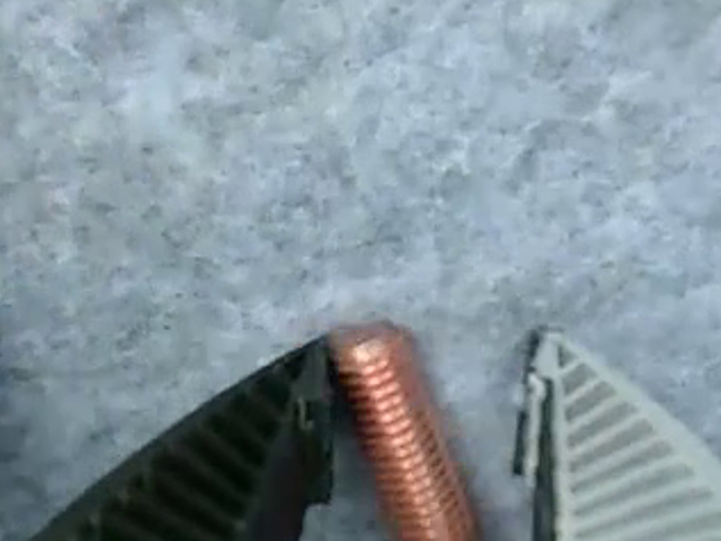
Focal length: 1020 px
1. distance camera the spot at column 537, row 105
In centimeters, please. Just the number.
11.2
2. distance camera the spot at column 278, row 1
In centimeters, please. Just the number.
10.8
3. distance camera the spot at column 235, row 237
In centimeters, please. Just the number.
11.6
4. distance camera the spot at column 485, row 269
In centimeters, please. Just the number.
11.7
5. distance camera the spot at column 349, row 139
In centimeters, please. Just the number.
11.3
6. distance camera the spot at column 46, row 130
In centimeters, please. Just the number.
11.2
